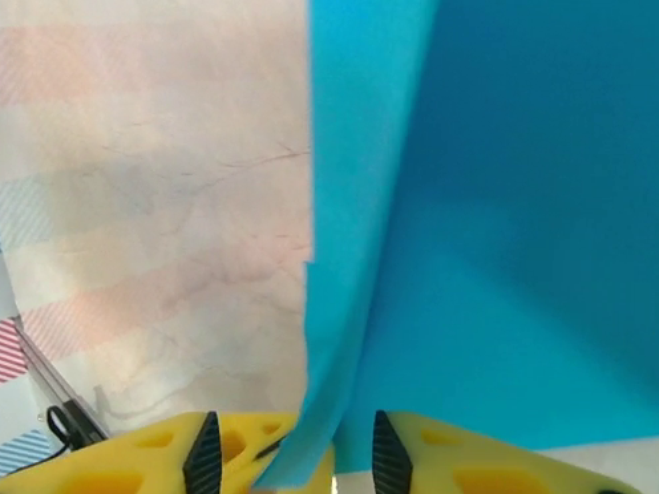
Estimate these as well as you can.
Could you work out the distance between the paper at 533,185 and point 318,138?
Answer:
6 centimeters.
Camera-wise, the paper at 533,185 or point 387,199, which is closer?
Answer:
The paper at 533,185.
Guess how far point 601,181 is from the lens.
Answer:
10 centimeters.
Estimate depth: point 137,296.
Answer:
28 centimeters.
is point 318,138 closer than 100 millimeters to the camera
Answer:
No.
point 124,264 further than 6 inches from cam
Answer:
Yes.
